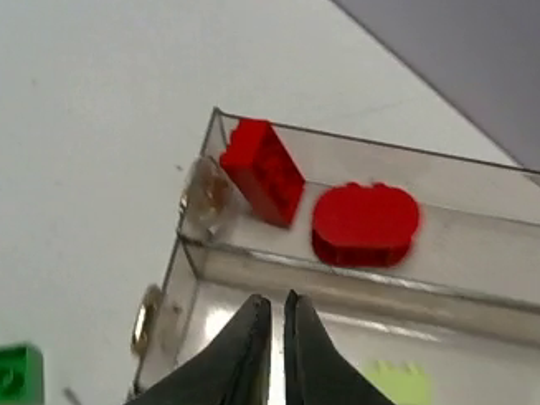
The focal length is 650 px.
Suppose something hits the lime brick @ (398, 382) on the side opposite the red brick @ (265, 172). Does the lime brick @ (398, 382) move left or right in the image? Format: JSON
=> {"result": "left"}
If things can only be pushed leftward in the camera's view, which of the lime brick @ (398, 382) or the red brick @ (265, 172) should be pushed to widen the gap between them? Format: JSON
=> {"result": "the red brick"}
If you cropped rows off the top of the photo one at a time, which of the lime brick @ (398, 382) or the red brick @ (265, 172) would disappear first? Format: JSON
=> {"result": "the red brick"}
